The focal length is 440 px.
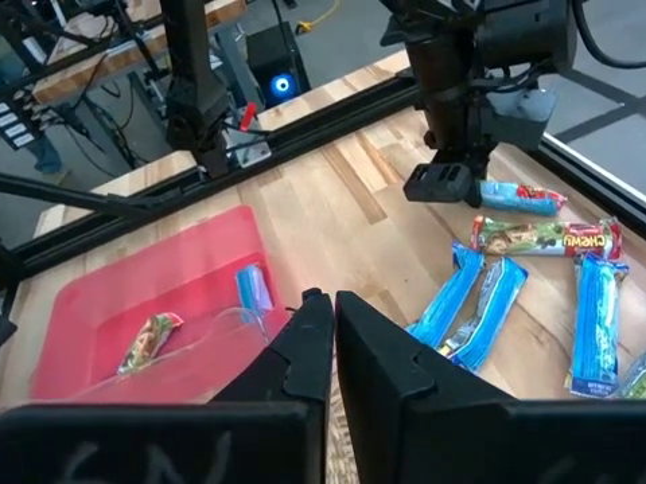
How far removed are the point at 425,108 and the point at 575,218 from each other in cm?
18.7

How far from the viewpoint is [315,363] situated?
0.069 meters

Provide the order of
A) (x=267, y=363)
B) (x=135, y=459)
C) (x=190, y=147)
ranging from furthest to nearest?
1. (x=190, y=147)
2. (x=267, y=363)
3. (x=135, y=459)

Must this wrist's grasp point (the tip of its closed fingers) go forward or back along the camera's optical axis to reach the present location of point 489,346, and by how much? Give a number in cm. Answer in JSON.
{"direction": "forward", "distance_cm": 25.9}

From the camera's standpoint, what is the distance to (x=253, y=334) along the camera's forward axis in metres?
0.388

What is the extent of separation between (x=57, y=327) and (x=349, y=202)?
37.1 centimetres

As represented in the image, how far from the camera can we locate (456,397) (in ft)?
0.200

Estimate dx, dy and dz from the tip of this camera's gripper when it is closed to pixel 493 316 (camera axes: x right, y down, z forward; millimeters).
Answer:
(139, 46, 270)

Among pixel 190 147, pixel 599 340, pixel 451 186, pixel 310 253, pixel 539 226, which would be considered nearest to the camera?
pixel 599 340

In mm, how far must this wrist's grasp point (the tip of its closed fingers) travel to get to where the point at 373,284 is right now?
360

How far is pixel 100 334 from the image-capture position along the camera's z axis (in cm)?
52.2

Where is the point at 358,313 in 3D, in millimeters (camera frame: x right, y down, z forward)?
(7, 15, 90)

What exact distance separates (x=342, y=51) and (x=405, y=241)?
9.006 ft

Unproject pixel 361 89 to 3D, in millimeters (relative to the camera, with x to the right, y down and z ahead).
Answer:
(64, -260, 750)

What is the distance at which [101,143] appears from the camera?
162.4 cm

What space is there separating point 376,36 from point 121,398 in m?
3.030

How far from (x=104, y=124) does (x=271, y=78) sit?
29.12 inches

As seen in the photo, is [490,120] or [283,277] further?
[283,277]

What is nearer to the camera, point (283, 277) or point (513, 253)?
point (513, 253)

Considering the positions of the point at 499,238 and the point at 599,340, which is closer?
the point at 599,340

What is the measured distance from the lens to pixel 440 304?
0.400 meters

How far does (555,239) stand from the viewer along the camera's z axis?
417mm

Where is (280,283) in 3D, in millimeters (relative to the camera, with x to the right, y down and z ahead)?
(-49, 47, 502)

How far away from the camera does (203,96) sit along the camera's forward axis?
21.77 inches

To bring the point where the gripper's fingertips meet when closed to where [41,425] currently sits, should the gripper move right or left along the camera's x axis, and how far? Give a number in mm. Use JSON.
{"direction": "left", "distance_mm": 26}

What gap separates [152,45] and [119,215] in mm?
1021

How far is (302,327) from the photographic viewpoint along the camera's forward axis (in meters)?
0.083
